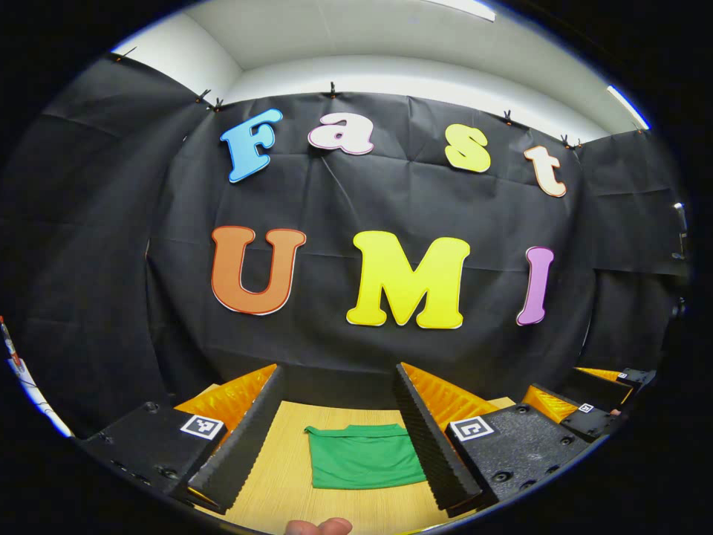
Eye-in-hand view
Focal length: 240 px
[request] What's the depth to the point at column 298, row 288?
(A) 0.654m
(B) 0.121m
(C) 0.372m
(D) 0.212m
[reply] A
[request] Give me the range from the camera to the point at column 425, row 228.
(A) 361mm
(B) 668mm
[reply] B
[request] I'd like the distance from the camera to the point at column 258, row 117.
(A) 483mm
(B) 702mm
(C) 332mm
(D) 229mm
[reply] B
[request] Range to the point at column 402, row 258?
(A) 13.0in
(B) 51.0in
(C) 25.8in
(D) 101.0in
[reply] C
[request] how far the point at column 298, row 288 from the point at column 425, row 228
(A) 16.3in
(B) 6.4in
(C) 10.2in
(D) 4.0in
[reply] A
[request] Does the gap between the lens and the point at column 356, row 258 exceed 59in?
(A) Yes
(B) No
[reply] B
